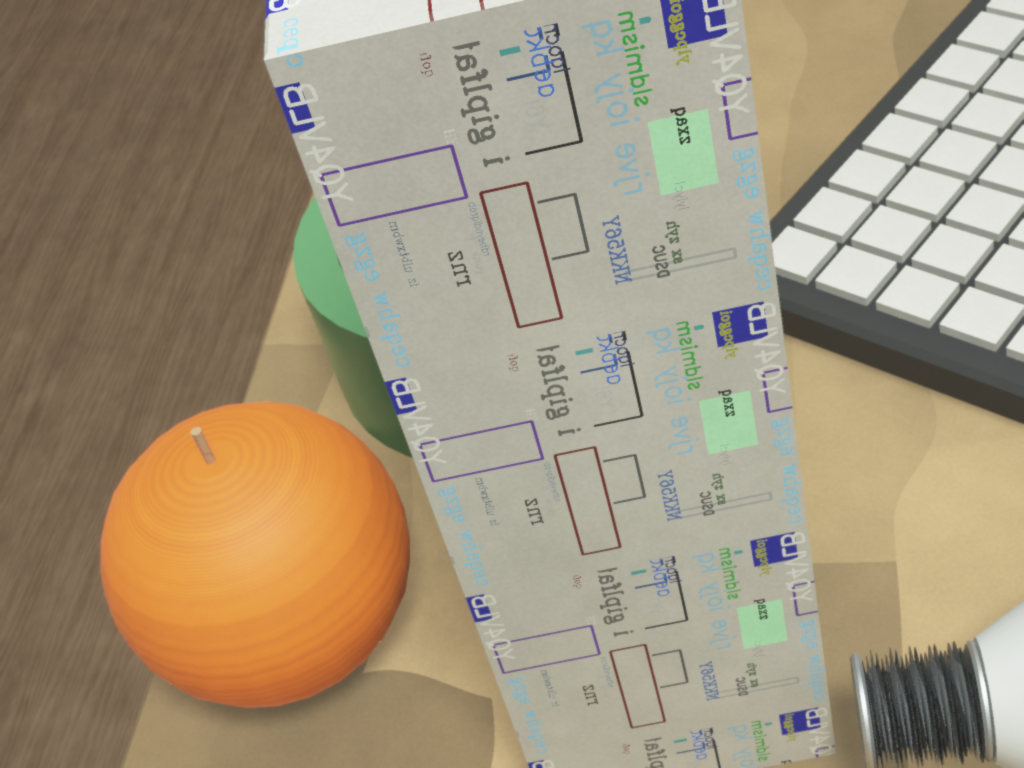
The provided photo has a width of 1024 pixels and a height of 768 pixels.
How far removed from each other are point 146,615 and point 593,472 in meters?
0.13

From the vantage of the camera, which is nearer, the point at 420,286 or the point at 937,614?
the point at 420,286

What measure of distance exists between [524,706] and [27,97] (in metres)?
2.11

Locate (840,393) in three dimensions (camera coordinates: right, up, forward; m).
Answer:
(0.089, -0.003, 0.447)

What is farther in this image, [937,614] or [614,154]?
[937,614]

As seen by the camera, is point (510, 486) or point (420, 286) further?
point (510, 486)

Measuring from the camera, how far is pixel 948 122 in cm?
49.5

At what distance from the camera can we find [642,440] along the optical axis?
29.3 centimetres

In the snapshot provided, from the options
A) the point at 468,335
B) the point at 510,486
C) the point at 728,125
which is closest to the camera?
the point at 728,125

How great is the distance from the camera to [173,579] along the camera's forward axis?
0.37m

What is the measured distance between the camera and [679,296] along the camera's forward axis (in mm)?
270

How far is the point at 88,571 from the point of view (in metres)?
1.64

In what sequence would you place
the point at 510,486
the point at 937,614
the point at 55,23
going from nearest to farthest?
the point at 510,486
the point at 937,614
the point at 55,23

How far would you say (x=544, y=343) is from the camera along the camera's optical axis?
0.902 ft

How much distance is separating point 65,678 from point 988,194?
1265mm

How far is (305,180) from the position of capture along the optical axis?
6.635 ft

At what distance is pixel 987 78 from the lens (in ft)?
1.66

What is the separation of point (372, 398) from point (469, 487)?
158 mm

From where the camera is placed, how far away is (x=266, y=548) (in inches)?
14.50

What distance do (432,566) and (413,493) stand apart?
0.03m

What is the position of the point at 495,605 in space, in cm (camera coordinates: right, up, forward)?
(-0.3, -4.3, 32.3)

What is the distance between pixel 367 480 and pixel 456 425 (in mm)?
106

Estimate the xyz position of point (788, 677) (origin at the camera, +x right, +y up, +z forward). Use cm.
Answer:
(5.9, -6.2, 34.9)
